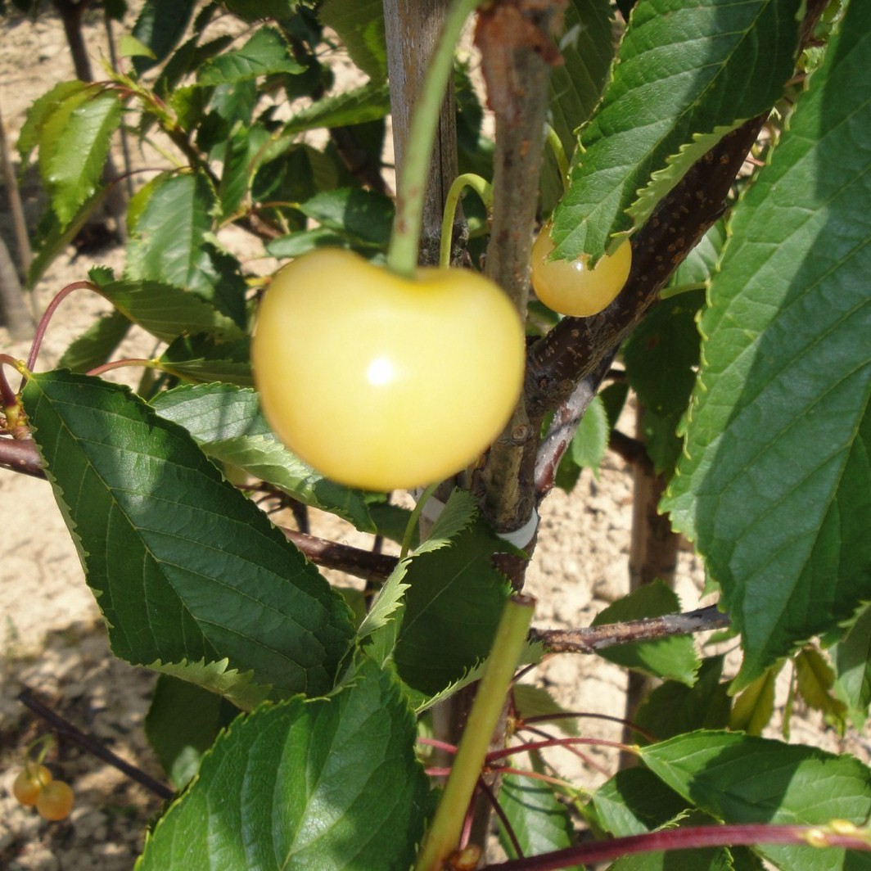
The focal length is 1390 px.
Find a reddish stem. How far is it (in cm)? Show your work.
Location: (49, 316)
Opposite edges: (27, 367), (79, 282)
Apparent size = √((79 - 27)² + (367 - 282)²) = 100 px
Physical size ≈ 2.9 cm
Depth = focal length × physical size / apparent size = 1390 × 2.9 / 100 = 40.3 cm
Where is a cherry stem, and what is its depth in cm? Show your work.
Location: (451, 209)
Opposite edges: (438, 264), (476, 175)
Apparent size = √((476 - 438)² + (264 - 175)²) = 97 px
Physical size ≈ 1.8 cm
Depth = focal length × physical size / apparent size = 1390 × 1.8 / 97 = 25.8 cm
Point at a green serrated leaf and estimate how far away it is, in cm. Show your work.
Location: (179, 544)
Opposite edges: (25, 385), (323, 691)
Apparent size = √((323 - 25)² + (691 - 385)²) = 427 px
Physical size ≈ 9.9 cm
Depth = focal length × physical size / apparent size = 1390 × 9.9 / 427 = 32.2 cm
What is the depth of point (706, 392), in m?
0.245
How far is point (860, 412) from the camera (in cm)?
24.0
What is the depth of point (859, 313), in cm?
23.8
